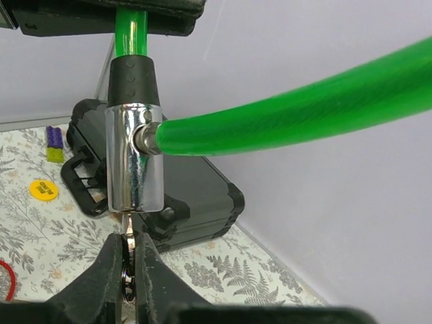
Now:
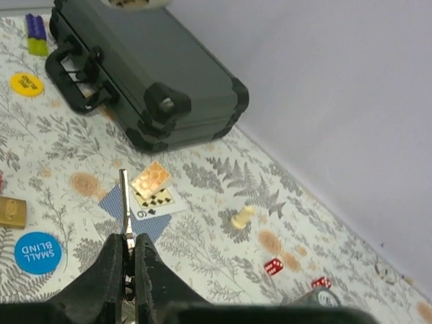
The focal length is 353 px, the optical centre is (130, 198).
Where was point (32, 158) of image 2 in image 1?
[45, 260]
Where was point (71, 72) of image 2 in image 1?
[84, 178]
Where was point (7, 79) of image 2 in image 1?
[27, 185]
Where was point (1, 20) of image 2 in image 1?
[25, 132]
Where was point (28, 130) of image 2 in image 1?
[42, 233]
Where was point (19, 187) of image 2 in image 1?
[32, 290]
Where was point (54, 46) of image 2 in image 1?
[70, 153]
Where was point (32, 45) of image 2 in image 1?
[50, 153]
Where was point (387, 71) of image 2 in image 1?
[368, 181]
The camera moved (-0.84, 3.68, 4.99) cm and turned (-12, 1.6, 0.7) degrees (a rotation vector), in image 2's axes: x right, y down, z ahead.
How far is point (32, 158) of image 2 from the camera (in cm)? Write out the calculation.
In image 1: (45, 260)
Lens distortion: small
Without the rotation = (45, 260) rotated by (12, -1.6, -0.7) degrees = (36, 187)
Shift in y = 187 − 158 = 29 px
Pixels from centre = 187 − 198 = -11 px
Depth = (focal length × move down − pixels from centre × move ahead) / shift = (353 × 3.68 − (-11) × 4.99) / 29 = (1299.04 − (-54.89)) / 29 = 1353.93 / 29 = 46.7 cm
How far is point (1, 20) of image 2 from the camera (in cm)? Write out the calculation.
In image 1: (25, 132)
Lens distortion: small
Without the rotation = (25, 132) rotated by (12, -1.6, -0.7) degrees = (6, 52)
Shift in y = 52 − 20 = 32 px
Pixels from centre = 52 − 198 = -146 px
Depth = (focal length × move down − pixels from centre × move ahead) / shift = (353 × 3.68 − (-146) × 4.99) / 32 = (1299.04 − (-728.54)) / 32 = 2027.58 / 32 = 63.4 cm
